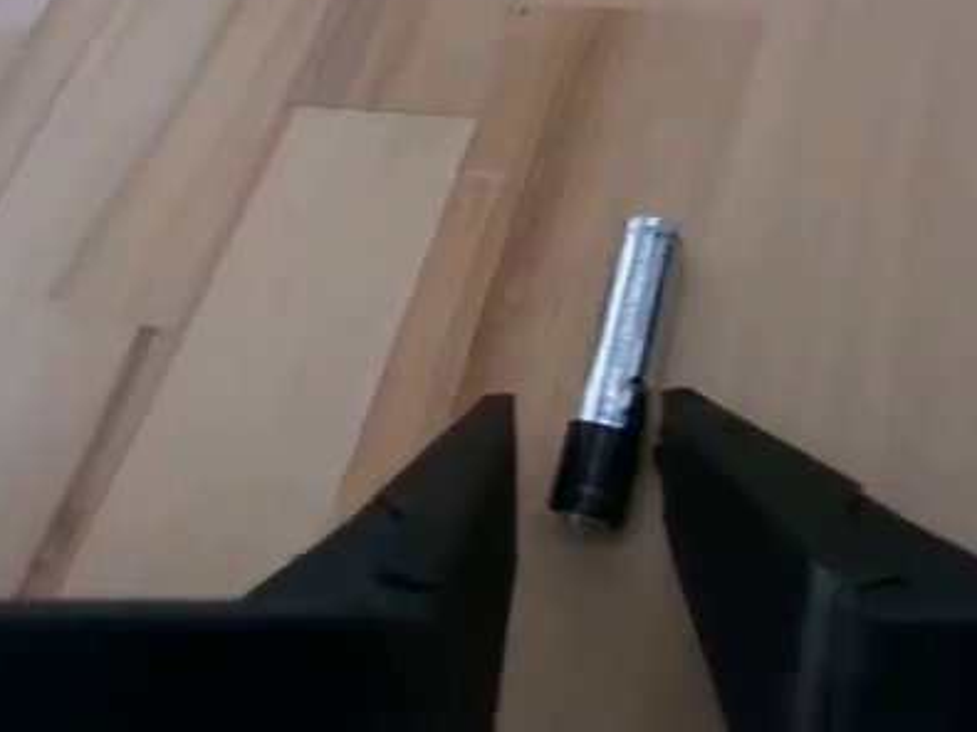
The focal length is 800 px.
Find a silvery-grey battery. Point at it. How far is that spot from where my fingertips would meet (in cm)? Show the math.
Where the fingertips would meet: at (584, 434), depth ≈ 11.0 cm
Silvery-grey battery: at (599, 456), depth ≈ 10.8 cm
Forward = object depth - fingertip depth = 10.8 - 11.0 = -0.2 cm
Right of the fingertips ≈ 0.2 cm
Down from the fingertips ≈ 0.3 cm
Straight-line distance = √(forward² + right² + down²) = √((-0.2)² + 0.2² + 0.3²) = 0.4 cm
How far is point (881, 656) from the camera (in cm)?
5.8
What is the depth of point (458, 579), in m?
0.067
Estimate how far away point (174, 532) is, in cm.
13.1
